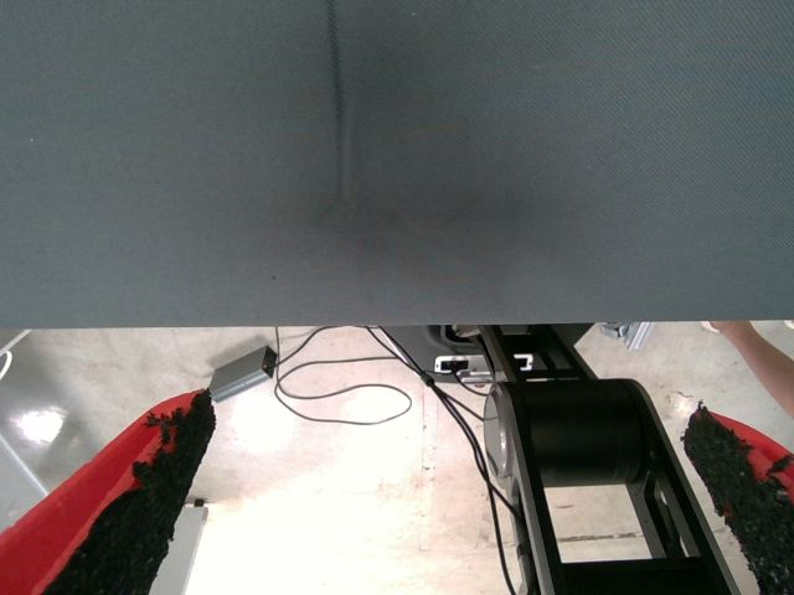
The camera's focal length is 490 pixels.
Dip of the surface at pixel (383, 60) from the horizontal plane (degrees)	0 degrees
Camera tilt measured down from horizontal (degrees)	53 degrees
